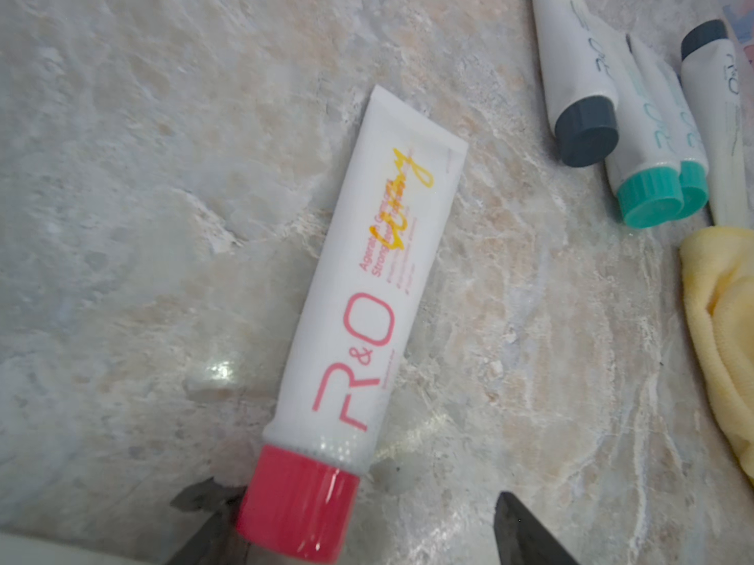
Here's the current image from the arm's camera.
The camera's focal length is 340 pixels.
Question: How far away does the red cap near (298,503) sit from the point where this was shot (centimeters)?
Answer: 8.2 centimeters

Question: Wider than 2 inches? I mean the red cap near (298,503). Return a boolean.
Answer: false

